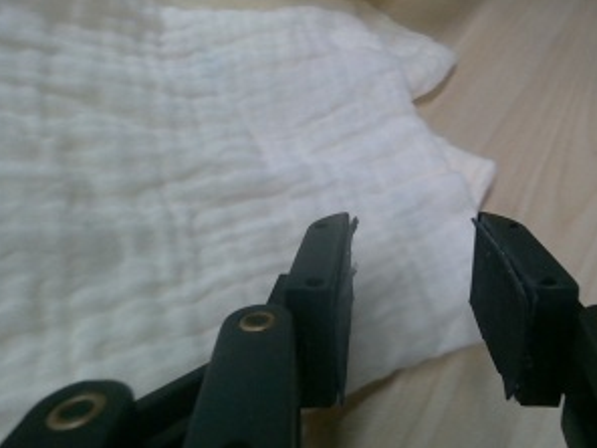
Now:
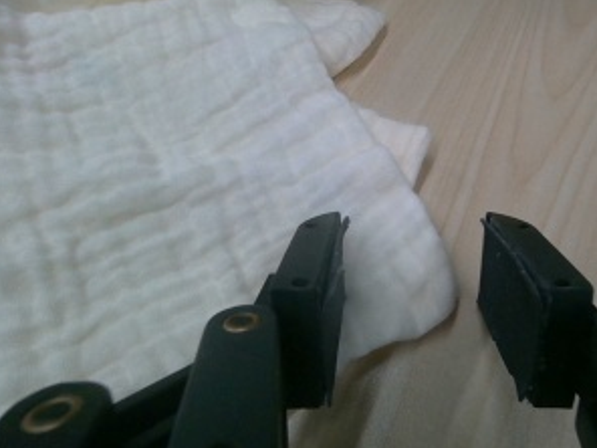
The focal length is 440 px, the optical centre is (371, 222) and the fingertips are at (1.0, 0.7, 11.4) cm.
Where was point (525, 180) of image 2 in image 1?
[568, 221]
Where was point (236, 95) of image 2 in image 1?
[334, 107]
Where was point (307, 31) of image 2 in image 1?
[397, 60]
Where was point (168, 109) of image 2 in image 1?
[274, 109]
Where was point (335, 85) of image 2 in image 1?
[416, 112]
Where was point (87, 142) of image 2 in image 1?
[206, 127]
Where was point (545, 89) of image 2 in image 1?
[589, 144]
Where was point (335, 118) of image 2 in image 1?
[417, 140]
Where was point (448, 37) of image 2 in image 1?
[509, 84]
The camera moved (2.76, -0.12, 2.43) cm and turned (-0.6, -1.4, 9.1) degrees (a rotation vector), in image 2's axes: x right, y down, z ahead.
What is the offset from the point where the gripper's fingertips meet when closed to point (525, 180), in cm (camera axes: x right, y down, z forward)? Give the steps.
In image 1: (568, 221)
Lens distortion: small
With the camera's turn undone = (568, 221) rotated by (0.6, 1.4, -9.1) degrees = (578, 184)
Shift in x = 578 - 525 = 53 px
Pixels from centre = 578 - 371 = 207 px
Depth = (focal length * move right - pixels from centre * move ahead) / shift = (440 * 2.76 - 207 * 2.43) / 53 = (1214.4 - 503.01) / 53 = 711.39 / 53 = 13.4 cm
Right of the camera = (x - centre x) * depth / focal length = (525 - 371) * 13.4 / 440 = 4.7 cm
Down from the camera = (y - centre y) * depth / focal length = (180 - 222) * 13.4 / 440 = -1.3 cm
Offset = (right, down, depth) - fingertips = (4.7, -1.3, 13.4) - (1.0, 0.7, 11.4) = (3.7, -2.0, 2.0) cm
Between the fingers? no
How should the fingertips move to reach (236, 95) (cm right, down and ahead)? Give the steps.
In image 1: (334, 107)
Lens distortion: small
With the camera's turn undone = (334, 107) rotated by (0.6, 1.4, -9.1) degrees = (327, 109)
Shift in x = 327 - 236 = 91 px
Pixels from centre = 327 - 371 = -44 px
Depth = (focal length * move right - pixels from centre * move ahead) / shift = (440 * 2.76 - (-44) * 2.43) / 91 = (1214.4 - (-106.92)) / 91 = 1321.32 / 91 = 14.5 cm
Right of the camera = (x - centre x) * depth / focal length = (236 - 371) * 14.5 / 440 = -4.4 cm
Down from the camera = (y - centre y) * depth / focal length = (95 - 222) * 14.5 / 440 = -4.2 cm
Offset = (right, down, depth) - fingertips = (-4.4, -4.2, 14.5) - (1.0, 0.7, 11.4) = (-5.4, -4.9, 3.1) cm
Between the fingers? no
